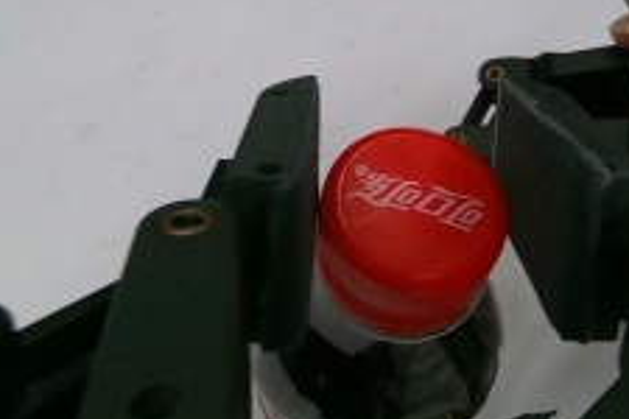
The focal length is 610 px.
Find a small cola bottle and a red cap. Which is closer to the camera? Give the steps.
Small cola bottle: pixel (373, 395), depth ≈ 13.0 cm
Red cap: pixel (384, 250), depth ≈ 9.0 cm
Compare the depths: 9.0 < 13.0
Closer: red cap
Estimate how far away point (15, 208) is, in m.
0.277
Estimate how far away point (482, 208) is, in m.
0.096
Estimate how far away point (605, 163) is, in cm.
8.0
